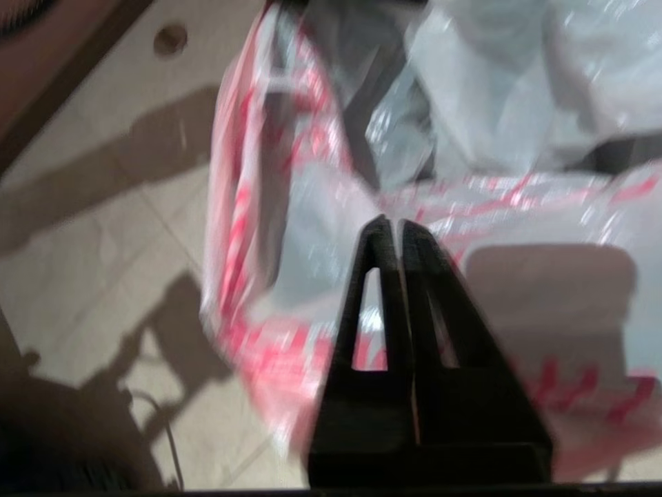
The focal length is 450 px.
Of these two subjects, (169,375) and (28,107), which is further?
(28,107)

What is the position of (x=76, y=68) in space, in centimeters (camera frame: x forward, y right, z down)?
(70.2, -38.5, -27.3)

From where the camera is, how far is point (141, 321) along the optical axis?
0.590 m

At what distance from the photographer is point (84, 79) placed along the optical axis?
72.3 cm

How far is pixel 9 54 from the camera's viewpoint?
634mm

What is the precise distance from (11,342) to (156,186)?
11.73 inches

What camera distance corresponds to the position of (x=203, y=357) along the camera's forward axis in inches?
21.49

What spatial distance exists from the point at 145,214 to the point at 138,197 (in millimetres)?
29

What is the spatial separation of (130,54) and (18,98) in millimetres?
168

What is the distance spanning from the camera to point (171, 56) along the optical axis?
674mm

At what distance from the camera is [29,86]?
672mm

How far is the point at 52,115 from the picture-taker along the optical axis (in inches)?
28.55

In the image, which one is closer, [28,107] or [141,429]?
[141,429]

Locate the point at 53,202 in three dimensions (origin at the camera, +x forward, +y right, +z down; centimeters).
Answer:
(68.8, -41.1, -6.8)

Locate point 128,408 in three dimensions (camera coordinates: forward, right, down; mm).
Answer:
(567, -250, 198)

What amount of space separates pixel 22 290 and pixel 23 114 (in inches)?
10.31

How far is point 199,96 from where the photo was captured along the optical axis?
63.7cm

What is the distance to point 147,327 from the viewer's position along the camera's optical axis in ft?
1.916

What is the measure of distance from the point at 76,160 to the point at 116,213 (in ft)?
0.414

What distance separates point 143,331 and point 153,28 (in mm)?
459
